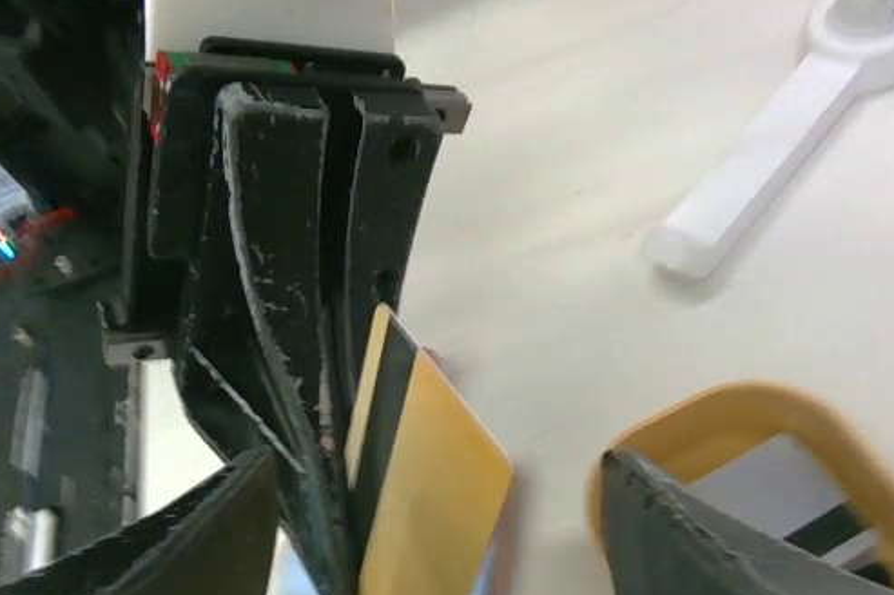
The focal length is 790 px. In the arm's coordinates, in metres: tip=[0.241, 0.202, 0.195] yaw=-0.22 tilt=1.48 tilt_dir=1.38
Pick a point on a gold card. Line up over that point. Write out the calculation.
Gold card: at (423, 516)
Spot straight below the gripper: (438, 465)
Error right in the picture ≈ -0.007 m
Error up in the picture ≈ -0.005 m
Picture right, in the arm's axes = (cos(yaw), sin(yaw)) = (cos(-0.22), sin(-0.22)) = (0.976, -0.218)
Picture up, in the arm's axes = (-sin(yaw), cos(yaw)) = (0.218, 0.976)
Move = error right × picture right + error up × picture up = -0.007 × (0.976, -0.218) + (-0.005) × (0.218, 0.976) = (-0.008, -0.003) m
Target = tip + move = (0.241, 0.202) + (-0.008, -0.003) = (0.233, 0.199) m
Distance to move = √((-0.008)² + (-0.003)²) = 0.009 m
Lined up to begin with (within 0.02 m)? 0.009 < 0.02, so yes
